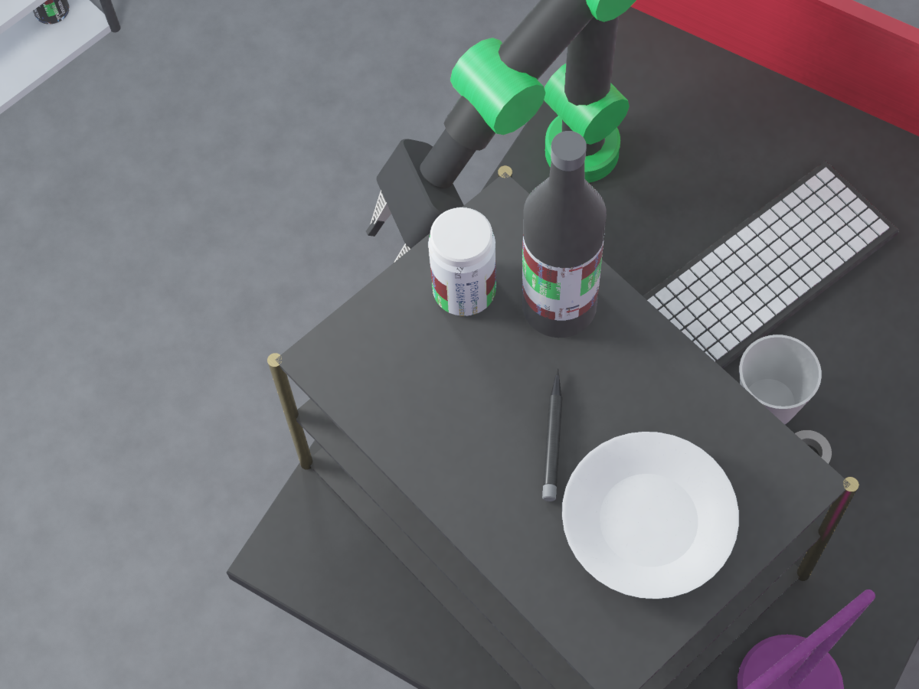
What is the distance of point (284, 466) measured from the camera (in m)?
2.62

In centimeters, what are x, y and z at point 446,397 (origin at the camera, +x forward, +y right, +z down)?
(163.2, -1.3, 5.3)

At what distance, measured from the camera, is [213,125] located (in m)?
2.90

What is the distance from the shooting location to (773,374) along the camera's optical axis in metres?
1.93

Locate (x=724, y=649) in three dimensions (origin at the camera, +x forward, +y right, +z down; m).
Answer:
(1.803, 0.291, 0.335)

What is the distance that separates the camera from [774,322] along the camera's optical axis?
1.96 m

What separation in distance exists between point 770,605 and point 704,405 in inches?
12.79

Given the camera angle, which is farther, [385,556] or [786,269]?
[786,269]

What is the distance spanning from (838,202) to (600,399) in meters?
0.57

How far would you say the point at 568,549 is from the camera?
5.122ft

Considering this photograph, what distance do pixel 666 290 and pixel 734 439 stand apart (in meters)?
0.41

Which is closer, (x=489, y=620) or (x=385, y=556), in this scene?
(x=489, y=620)

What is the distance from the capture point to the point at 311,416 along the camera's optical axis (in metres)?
1.78

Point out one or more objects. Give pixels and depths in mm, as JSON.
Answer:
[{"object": "plate", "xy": [650, 514], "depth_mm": 1569}, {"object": "cup", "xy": [780, 374], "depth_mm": 1928}]

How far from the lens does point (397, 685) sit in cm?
246.2

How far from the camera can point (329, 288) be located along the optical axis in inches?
108.38

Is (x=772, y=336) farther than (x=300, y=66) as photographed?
No

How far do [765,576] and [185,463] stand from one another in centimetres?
120.1
